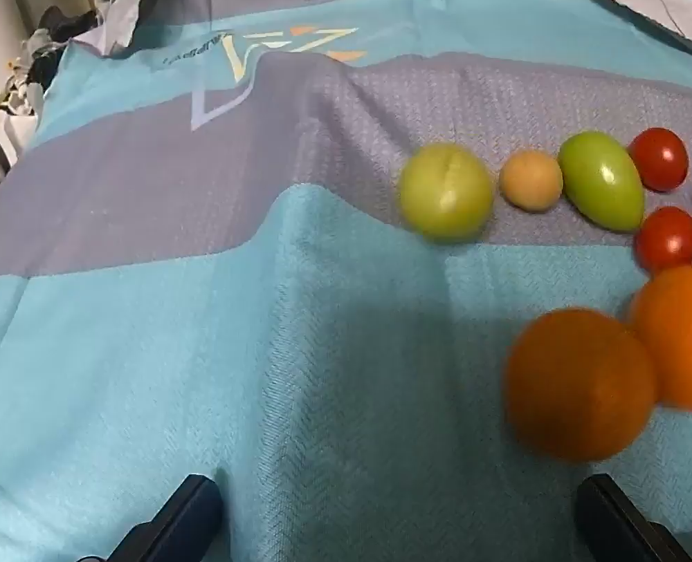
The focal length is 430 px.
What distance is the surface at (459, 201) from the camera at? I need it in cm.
Roughly 14 cm.
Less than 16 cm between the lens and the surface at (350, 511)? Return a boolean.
True
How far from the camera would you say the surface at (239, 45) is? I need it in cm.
Depth: 32 cm.
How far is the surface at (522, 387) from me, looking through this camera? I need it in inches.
It's roughly 3 in from the lens.
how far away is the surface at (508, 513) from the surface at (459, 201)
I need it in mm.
About 96 mm apart.
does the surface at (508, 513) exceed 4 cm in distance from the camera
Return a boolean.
True
